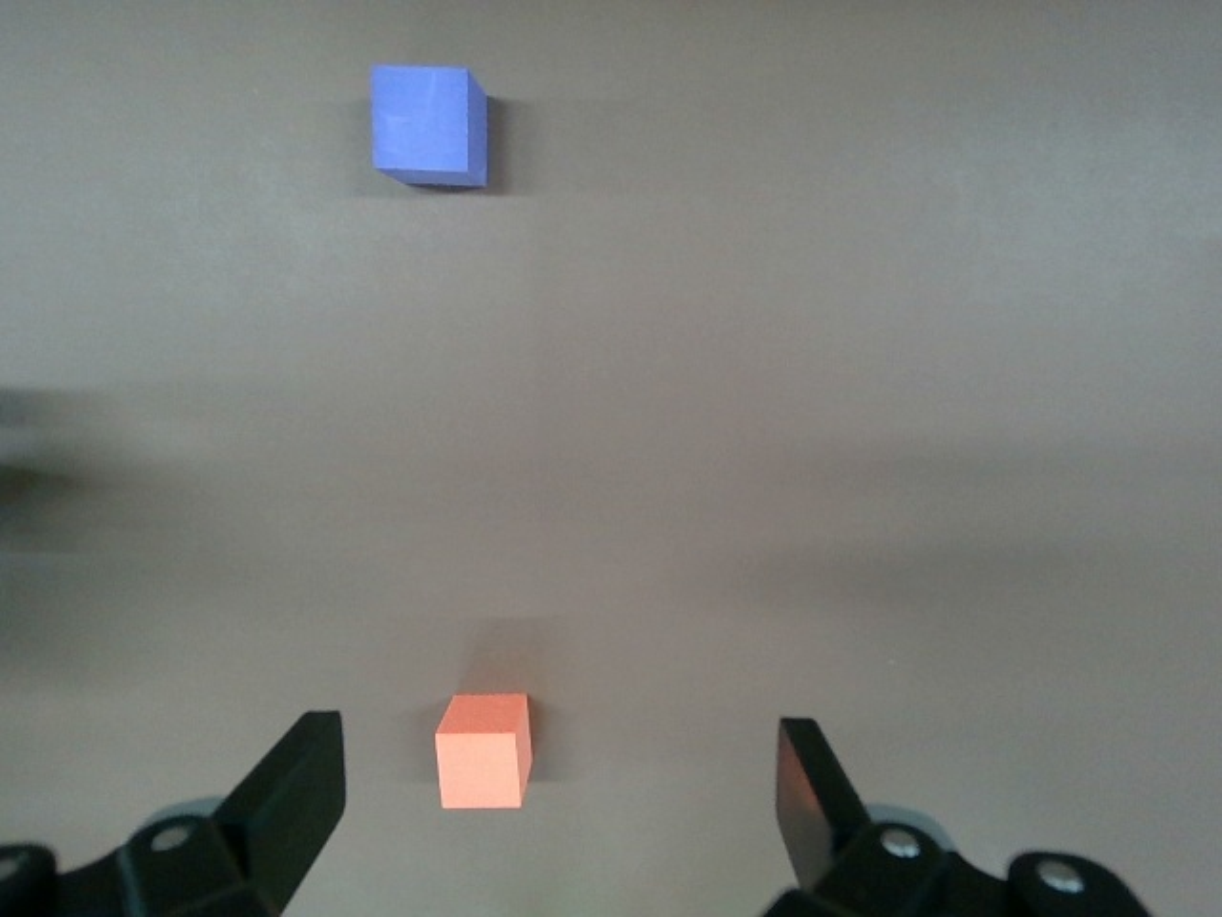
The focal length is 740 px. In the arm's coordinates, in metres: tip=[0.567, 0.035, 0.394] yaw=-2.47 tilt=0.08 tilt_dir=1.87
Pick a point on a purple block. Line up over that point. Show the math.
Purple block: at (424, 125)
Spot straight below the gripper: (610, 442)
Offset right in the picture ≈ -0.112 m
Offset up in the picture ≈ 0.210 m
Picture right, in the arm's axes = (cos(yaw), sin(yaw)) = (cos(-2.47), sin(-2.47)) = (-0.783, -0.622)
Picture up, in the arm's axes = (-sin(yaw), cos(yaw)) = (0.622, -0.783)
Move = offset right * picture right + offset up * picture up = -0.112 * (-0.783, -0.622) + 0.210 * (0.622, -0.783) = (0.218, -0.095) m
New position = tip + move = (0.567, 0.035) + (0.218, -0.095) = (0.785, -0.060) m
Length of the move = sqrt(0.218^2 + (-0.095)^2) = 0.238 m
Lined up before the move (within 0.02 m)? 0.238 >= 0.02, so no
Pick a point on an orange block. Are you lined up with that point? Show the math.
Orange block: at (482, 751)
Spot straight below the gripper: (610, 442)
Offset right in the picture ≈ -0.096 m
Offset up in the picture ≈ -0.220 m
Picture right, in the arm's axes = (cos(yaw), sin(yaw)) = (cos(-2.47), sin(-2.47)) = (-0.783, -0.622)
Picture up, in the arm's axes = (-sin(yaw), cos(yaw)) = (0.622, -0.783)
Move = offset right * picture right + offset up * picture up = -0.096 * (-0.783, -0.622) + (-0.220) * (0.622, -0.783) = (-0.062, 0.232) m
New position = tip + move = (0.567, 0.035) + (-0.062, 0.232) = (0.505, 0.267) m
Length of the move = sqrt((-0.062)^2 + 0.232^2) = 0.240 m
Lined up (within 0.02 m)? 0.240 >= 0.02, so no
